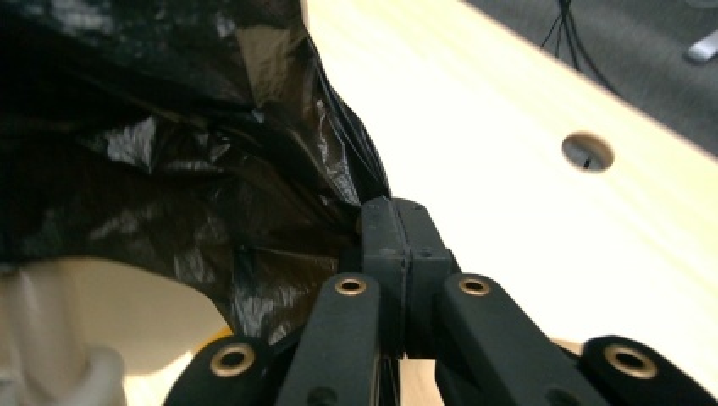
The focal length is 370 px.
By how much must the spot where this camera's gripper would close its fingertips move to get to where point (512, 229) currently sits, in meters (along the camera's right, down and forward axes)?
(0.130, 0.018, 0.219)

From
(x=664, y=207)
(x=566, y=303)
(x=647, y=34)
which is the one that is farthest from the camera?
(x=647, y=34)

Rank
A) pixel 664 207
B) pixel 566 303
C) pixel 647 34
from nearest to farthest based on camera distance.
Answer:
1. pixel 566 303
2. pixel 664 207
3. pixel 647 34

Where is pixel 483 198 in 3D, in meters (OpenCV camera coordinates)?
(0.118, -0.003, 0.347)

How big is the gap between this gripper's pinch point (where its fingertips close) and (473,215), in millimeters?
247

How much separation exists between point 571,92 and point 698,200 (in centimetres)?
16.0

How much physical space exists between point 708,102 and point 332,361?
5.478 feet

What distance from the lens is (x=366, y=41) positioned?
0.464 metres

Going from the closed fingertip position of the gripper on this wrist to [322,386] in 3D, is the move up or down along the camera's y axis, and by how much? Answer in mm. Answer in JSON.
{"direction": "down", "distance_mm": 18}

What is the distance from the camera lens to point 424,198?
0.349 m

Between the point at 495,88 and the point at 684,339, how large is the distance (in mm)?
286

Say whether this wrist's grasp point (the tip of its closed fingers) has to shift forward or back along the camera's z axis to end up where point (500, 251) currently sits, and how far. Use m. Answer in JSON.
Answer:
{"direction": "forward", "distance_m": 0.209}

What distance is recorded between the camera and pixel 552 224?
13.07 inches

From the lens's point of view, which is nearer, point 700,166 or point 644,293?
point 644,293

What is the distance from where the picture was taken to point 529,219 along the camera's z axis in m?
0.335

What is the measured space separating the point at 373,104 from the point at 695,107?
53.36 inches

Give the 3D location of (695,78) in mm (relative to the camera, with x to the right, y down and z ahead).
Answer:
(1157, -426, 1257)

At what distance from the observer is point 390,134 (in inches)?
15.31

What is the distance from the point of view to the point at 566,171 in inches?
14.12

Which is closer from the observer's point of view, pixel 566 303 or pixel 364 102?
pixel 566 303

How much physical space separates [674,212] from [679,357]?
0.131m

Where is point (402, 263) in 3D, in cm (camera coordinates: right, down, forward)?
(1.0, 1.4, 8.4)

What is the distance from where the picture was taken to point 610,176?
1.161 feet

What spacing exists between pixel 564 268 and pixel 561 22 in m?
1.486

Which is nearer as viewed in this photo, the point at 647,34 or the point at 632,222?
the point at 632,222

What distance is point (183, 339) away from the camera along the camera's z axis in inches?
11.93

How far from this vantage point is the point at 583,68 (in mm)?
1304
